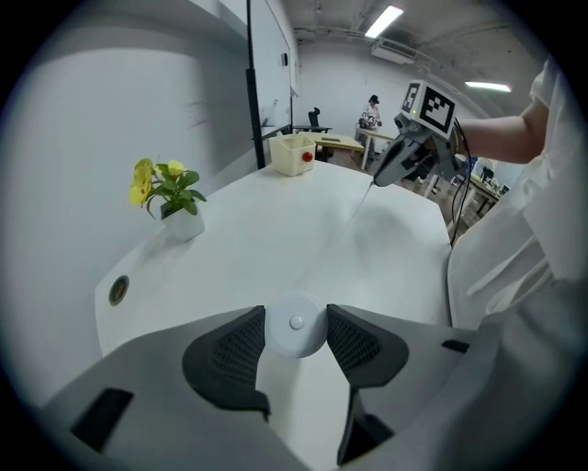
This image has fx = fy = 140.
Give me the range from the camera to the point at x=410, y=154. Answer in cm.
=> 15.9
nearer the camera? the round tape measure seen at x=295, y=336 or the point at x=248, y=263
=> round tape measure seen at x=295, y=336
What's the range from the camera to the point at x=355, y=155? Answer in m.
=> 2.749
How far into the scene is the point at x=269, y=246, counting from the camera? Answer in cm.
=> 22.7
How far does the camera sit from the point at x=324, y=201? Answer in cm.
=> 31.8
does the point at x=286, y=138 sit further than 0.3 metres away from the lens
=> yes
